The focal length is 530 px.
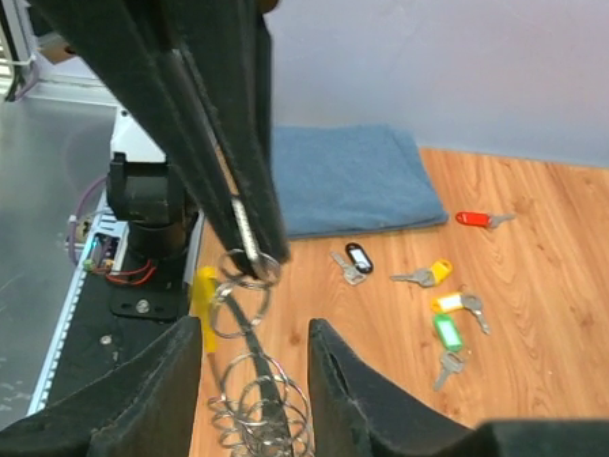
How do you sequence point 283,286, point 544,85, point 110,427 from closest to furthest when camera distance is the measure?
point 110,427, point 283,286, point 544,85

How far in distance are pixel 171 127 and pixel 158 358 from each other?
0.056m

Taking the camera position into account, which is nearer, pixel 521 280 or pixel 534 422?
pixel 534 422

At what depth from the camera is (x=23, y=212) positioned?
0.615 meters

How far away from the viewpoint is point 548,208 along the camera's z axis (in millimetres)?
762

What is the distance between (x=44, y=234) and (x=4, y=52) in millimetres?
321

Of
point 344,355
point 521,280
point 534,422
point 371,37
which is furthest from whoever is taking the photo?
point 371,37

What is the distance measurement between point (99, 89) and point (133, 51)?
0.731 meters

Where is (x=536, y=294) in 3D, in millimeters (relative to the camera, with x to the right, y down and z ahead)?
(281, 81, 653)

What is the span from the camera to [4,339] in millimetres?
503

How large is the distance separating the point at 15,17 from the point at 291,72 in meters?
0.385

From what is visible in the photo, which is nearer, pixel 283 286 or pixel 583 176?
pixel 283 286

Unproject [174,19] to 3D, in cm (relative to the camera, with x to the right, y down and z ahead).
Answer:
(-2.8, -4.5, 11.6)

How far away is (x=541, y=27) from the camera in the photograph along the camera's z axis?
0.739 meters

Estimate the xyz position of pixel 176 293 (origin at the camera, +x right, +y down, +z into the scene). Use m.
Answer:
(-0.140, 0.071, 0.566)

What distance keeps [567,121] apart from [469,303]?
15.76 inches

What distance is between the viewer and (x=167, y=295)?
1.843 feet

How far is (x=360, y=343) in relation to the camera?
1.863 feet

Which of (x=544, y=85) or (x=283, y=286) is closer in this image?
(x=283, y=286)

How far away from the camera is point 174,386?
102mm

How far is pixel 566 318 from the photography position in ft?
2.079

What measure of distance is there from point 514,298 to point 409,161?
0.761 feet

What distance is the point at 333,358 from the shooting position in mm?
110
